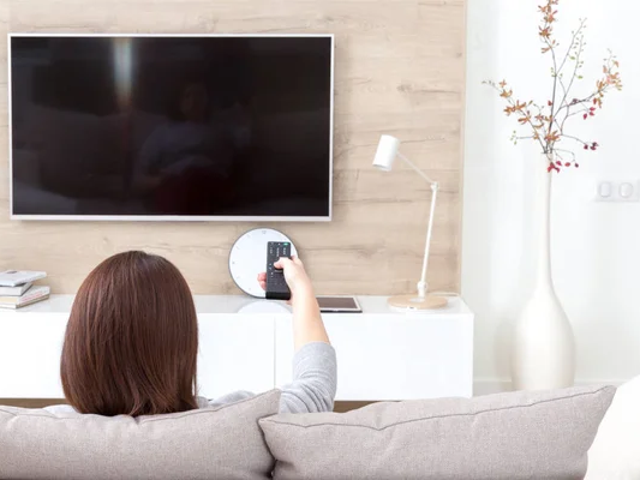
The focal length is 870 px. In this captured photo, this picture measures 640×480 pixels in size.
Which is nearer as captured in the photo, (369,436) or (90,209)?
(369,436)

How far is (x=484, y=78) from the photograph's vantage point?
12.3ft

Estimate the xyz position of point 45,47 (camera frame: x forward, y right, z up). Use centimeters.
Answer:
(359, -114, 80)

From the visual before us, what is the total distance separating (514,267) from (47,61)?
2188mm

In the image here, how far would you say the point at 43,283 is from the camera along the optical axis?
12.3ft

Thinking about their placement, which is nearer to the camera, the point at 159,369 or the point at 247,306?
the point at 159,369

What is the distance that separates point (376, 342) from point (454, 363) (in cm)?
32

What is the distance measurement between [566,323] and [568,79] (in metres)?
1.06

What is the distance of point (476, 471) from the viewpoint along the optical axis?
120 cm

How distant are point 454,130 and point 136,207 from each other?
139cm

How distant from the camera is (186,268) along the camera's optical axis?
375 cm

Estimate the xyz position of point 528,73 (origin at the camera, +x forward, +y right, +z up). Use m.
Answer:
(3.76, 0.90, 0.72)

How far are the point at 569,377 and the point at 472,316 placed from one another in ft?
1.78

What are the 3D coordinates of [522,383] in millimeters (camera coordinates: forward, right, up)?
(3575, 835, -591)

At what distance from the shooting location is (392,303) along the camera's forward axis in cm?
352

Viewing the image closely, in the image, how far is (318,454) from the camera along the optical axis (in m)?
1.21

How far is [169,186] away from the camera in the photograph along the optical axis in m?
3.66

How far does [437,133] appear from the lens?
12.1 feet

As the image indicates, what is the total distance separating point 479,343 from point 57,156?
2.01 meters

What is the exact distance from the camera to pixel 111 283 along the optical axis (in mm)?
1351

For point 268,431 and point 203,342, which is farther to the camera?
point 203,342
